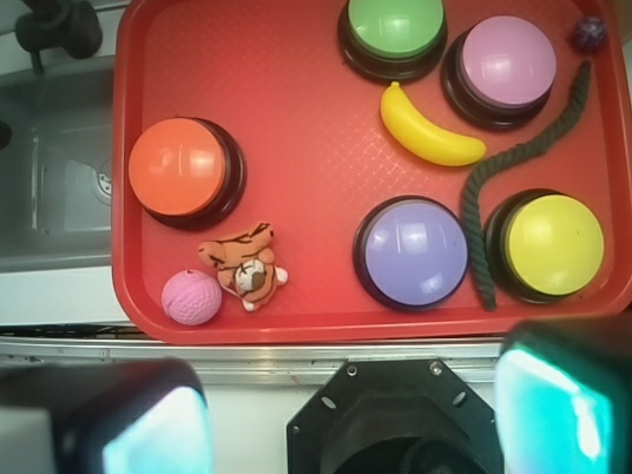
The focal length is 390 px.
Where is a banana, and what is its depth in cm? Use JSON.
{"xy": [427, 131], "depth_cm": 28.3}
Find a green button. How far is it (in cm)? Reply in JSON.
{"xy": [394, 13], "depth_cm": 27.3}
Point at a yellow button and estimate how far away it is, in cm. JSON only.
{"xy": [552, 242], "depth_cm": 26.8}
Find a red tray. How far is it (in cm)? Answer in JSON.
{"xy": [295, 73], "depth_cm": 30.6}
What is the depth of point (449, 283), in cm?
26.8
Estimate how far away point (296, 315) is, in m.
0.292
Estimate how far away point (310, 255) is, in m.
0.295
